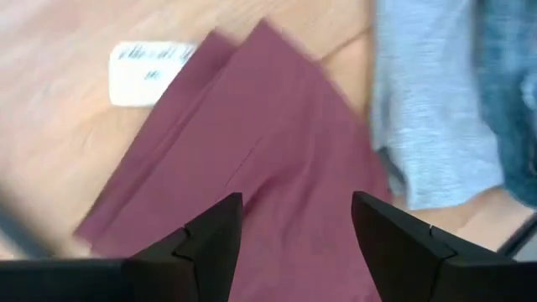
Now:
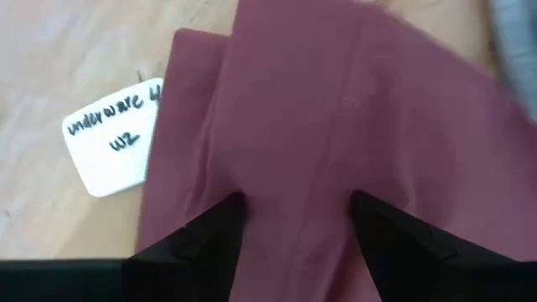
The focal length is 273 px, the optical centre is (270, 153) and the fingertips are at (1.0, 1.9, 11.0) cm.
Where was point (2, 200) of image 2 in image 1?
[45, 79]
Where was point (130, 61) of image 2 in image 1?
[177, 28]
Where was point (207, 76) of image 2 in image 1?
[218, 59]
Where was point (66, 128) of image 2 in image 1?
[116, 52]
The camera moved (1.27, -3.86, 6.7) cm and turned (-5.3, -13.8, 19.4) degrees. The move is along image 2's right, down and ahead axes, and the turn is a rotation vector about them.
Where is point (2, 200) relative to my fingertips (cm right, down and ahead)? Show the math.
Same point in image 1: (45, 79)
Lens distortion: small
Without the rotation = (45, 79) rotated by (5.3, 13.8, -19.4) degrees = (122, 124)
Parallax in x = 122 − 2 = 120 px
Pixels from centre = 122 − 270 = -148 px
Depth = (focal length × move right − pixels from centre × move ahead) / parallax = (273 × 1.27 − (-148) × 6.7) / 120 = (346.71 − (-991.6)) / 120 = 1338.31 / 120 = 11.2 cm
Right of the camera ≈ -11.2 cm
Down from the camera ≈ 2.0 cm
Offset = (right, down, depth) − fingertips = (-11.2, 2.0, 11.2) − (1.0, 1.9, 11.0) = (-12.2, 0.1, 0.2) cm
Between the fingers? no
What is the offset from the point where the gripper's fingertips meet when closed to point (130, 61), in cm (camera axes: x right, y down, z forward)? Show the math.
Same point in image 1: (177, 28)
Lens distortion: small
Without the rotation = (177, 28) rotated by (5.3, 13.8, -19.4) degrees = (204, 33)
Parallax in x = 204 − 130 = 74 px
Pixels from centre = 204 − 270 = -66 px
Depth = (focal length × move right − pixels from centre × move ahead) / parallax = (273 × 1.27 − (-66) × 6.7) / 74 = (346.71 − (-442.2)) / 74 = 788.91 / 74 = 10.7 cm
Right of the camera = (x − centre x) × depth / focal length = (130 − 270) × 10.7 / 273 = -5.5 cm
Down from the camera = (y − centre y) × depth / focal length = (61 − 153) × 10.7 / 273 = -3.6 cm
Offset = (right, down, depth) − fingertips = (-5.5, -3.6, 10.7) − (1.0, 1.9, 11.0) = (-6.5, -5.5, -0.3) cm
Between the fingers? no
